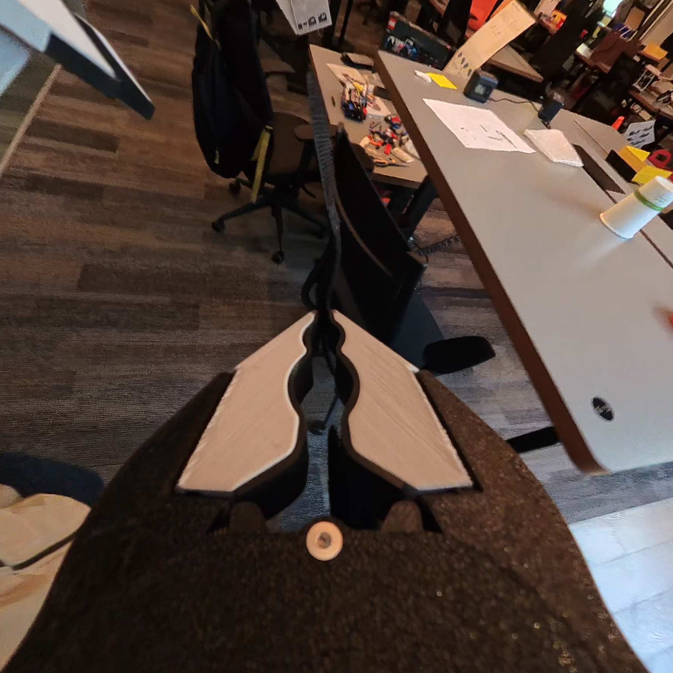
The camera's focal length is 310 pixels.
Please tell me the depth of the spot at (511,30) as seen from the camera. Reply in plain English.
In this image, the depth of the spot at (511,30) is roughly 1364mm.
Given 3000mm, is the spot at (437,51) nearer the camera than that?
Yes.
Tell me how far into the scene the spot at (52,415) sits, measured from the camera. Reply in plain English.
The picture puts the spot at (52,415) at a depth of 1059mm.
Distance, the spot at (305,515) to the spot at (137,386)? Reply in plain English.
Taking depth into account, the spot at (305,515) and the spot at (137,386) are 830mm apart.
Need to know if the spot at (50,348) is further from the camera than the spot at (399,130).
No.
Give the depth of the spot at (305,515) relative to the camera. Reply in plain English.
The camera sees the spot at (305,515) at a depth of 1136mm.
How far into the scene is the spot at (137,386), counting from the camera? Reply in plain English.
The spot at (137,386) sits 1196mm from the camera.
